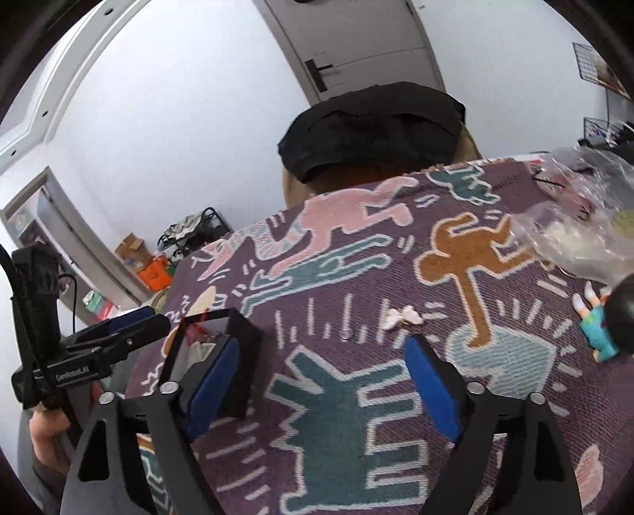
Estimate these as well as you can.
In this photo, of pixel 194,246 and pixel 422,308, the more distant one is pixel 194,246.
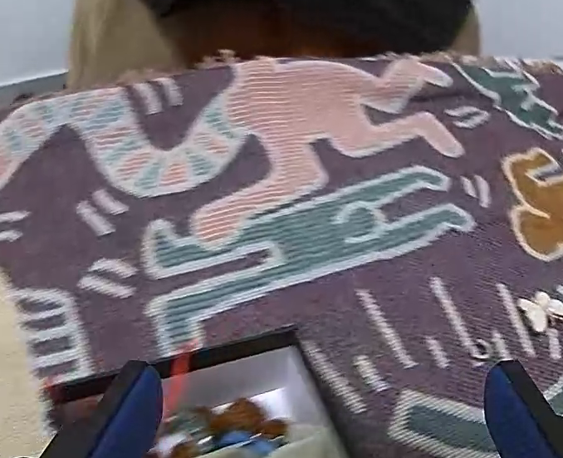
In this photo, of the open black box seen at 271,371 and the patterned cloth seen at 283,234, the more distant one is the patterned cloth.
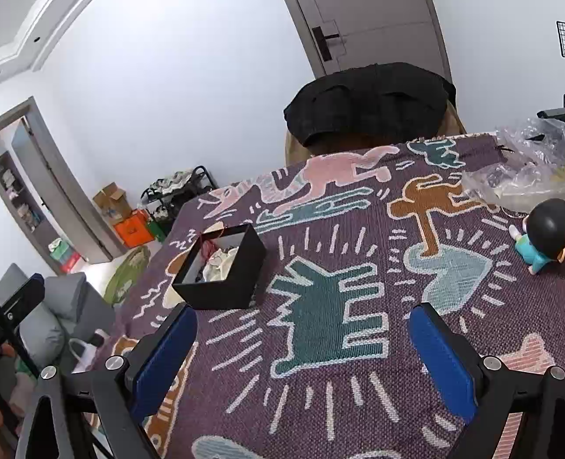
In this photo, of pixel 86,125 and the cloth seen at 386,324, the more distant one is pixel 86,125.
